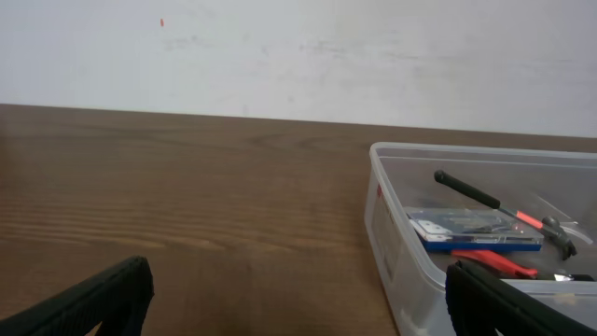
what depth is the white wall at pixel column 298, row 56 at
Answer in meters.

0.540

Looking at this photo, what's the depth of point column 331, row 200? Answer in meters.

0.401

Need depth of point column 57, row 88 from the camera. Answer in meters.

0.565

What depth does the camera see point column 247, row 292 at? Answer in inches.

10.9

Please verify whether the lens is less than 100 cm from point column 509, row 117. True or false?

True

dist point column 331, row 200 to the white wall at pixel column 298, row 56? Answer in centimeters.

28.2

